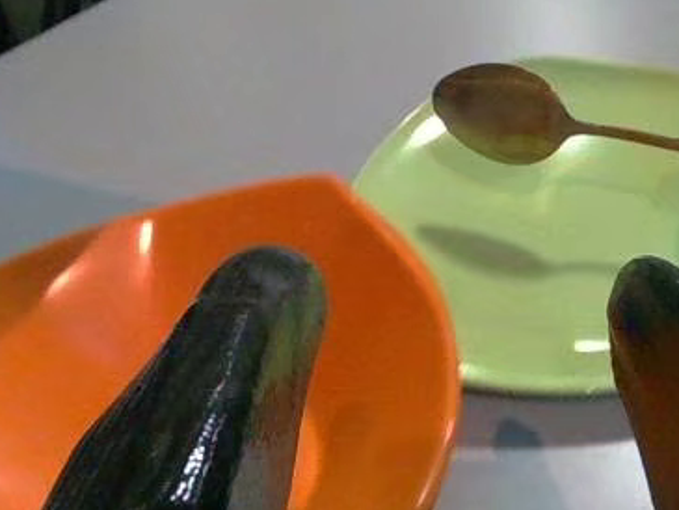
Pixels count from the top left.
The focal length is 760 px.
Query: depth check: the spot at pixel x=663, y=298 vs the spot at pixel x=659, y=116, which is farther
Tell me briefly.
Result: The spot at pixel x=659, y=116 is the farther one.
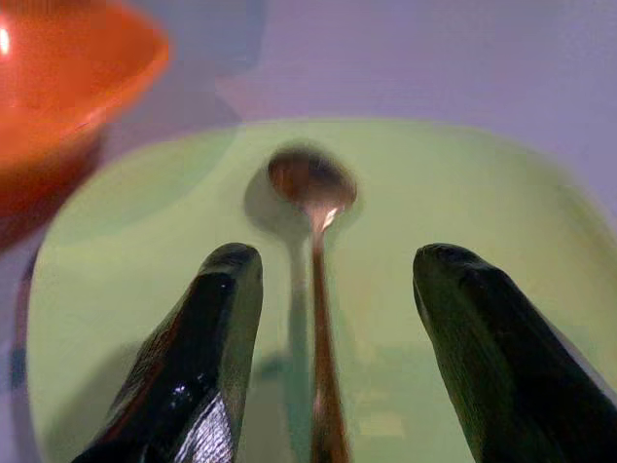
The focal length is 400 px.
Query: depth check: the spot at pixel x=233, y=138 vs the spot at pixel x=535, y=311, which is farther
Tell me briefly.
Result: The spot at pixel x=233, y=138 is the farther one.
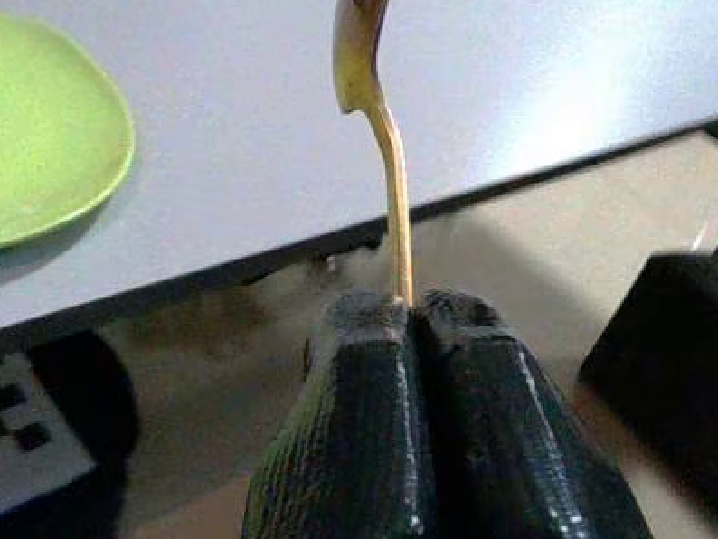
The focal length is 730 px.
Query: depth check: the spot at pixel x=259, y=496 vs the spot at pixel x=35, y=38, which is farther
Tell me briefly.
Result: The spot at pixel x=35, y=38 is the farther one.
